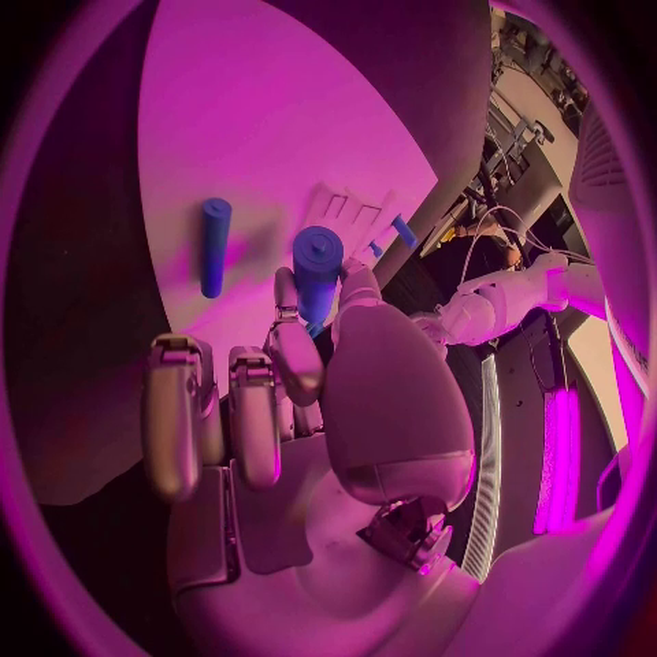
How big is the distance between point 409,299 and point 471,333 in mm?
1648

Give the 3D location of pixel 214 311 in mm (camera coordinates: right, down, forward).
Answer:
(-90, -11, 136)

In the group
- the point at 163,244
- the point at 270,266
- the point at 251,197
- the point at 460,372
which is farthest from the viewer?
the point at 460,372

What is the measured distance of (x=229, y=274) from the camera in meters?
0.121

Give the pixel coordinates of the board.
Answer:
[260, 123]

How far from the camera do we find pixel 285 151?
0.265ft

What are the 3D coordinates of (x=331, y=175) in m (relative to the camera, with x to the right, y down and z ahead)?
(0.006, -0.088, 0.116)

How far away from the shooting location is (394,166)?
0.151 meters

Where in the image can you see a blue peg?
[214, 244]

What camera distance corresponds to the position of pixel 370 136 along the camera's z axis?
4.13 inches

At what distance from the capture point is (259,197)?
94mm

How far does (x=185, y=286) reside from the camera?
3.85 inches

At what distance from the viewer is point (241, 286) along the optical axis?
5.56 inches

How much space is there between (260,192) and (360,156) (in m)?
0.082

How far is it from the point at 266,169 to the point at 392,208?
7.15 inches

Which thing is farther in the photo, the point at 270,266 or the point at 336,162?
the point at 270,266

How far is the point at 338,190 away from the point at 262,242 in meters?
0.063

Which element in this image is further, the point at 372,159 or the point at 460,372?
the point at 460,372

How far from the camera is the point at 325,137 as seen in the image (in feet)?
0.288
